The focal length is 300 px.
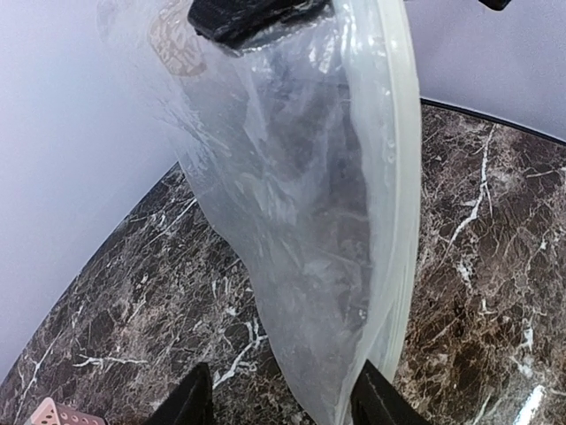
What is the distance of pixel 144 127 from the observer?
0.516 m

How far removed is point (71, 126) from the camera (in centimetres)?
42.3

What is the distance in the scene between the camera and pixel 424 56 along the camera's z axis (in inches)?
15.67

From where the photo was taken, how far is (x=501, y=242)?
0.241 m

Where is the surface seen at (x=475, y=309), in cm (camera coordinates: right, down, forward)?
(17.7, 8.5, 22.0)

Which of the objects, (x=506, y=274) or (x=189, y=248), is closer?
(x=506, y=274)

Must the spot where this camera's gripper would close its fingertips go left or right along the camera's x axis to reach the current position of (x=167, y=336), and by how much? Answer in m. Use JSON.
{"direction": "left", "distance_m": 0.133}

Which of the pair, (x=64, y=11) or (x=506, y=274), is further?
(x=64, y=11)

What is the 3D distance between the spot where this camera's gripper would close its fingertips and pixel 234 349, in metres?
0.221

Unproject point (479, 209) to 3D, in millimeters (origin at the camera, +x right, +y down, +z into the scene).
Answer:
(216, -4, 271)

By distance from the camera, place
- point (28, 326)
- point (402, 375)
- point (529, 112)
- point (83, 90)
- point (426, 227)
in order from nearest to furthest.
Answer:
point (402, 375) < point (426, 227) < point (529, 112) < point (83, 90) < point (28, 326)

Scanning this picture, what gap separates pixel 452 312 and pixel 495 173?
0.572 feet

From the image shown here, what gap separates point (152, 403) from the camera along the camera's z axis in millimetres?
281

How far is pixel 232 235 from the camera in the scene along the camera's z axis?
37.7 centimetres

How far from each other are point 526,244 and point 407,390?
182 millimetres

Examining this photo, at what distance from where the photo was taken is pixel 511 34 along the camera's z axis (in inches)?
10.56

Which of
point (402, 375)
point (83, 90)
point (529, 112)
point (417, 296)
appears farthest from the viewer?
point (83, 90)

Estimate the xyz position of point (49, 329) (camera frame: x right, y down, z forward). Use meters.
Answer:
(-0.424, 0.217, 0.430)

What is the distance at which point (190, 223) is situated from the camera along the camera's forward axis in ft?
1.428

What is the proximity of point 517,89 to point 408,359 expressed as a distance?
404mm

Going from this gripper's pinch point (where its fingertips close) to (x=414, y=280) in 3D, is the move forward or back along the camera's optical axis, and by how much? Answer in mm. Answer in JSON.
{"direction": "forward", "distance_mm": 169}

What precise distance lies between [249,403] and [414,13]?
21.16 inches

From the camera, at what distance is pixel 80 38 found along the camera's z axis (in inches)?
14.66

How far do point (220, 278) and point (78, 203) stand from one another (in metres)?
0.334

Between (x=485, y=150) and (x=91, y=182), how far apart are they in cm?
61.9

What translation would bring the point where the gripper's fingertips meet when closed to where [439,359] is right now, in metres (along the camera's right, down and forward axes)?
(0.136, 0.068, 0.118)

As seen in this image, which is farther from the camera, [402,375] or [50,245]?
[50,245]
